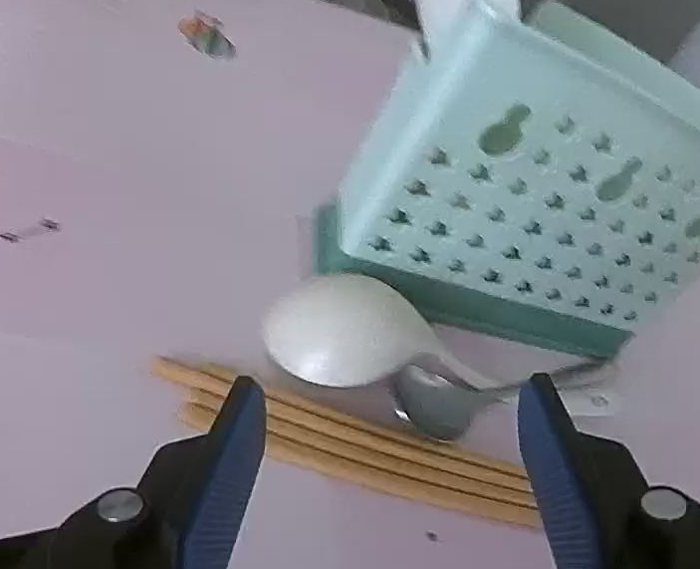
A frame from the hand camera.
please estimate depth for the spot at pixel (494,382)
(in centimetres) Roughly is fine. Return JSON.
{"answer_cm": 27}
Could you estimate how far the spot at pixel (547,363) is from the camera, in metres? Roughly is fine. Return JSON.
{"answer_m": 0.30}
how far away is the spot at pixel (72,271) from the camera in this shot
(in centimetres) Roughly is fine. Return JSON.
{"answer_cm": 22}
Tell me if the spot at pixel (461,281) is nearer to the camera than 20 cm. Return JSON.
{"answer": false}
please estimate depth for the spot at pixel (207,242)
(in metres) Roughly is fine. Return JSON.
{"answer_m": 0.26}
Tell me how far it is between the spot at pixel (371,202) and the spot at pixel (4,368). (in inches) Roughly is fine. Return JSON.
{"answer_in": 6}
